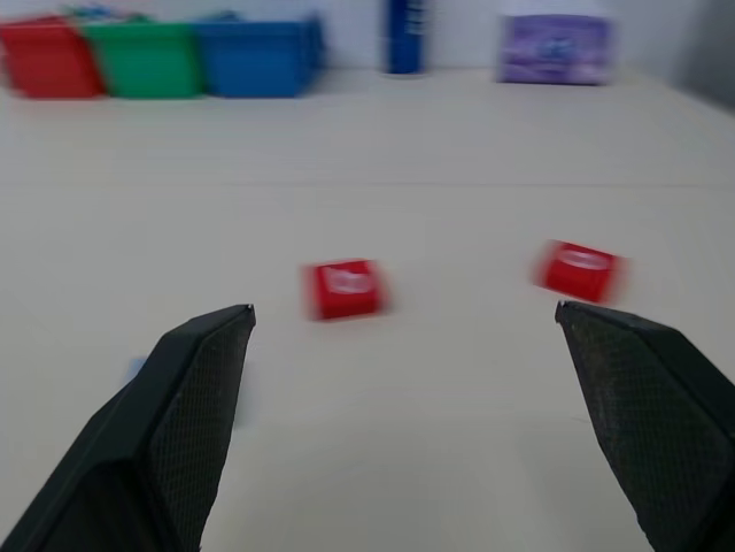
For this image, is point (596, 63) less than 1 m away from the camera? yes
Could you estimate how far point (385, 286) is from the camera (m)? 0.231 m
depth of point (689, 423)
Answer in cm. 6.4 cm
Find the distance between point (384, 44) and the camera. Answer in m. 0.617 m
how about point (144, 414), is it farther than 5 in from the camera no
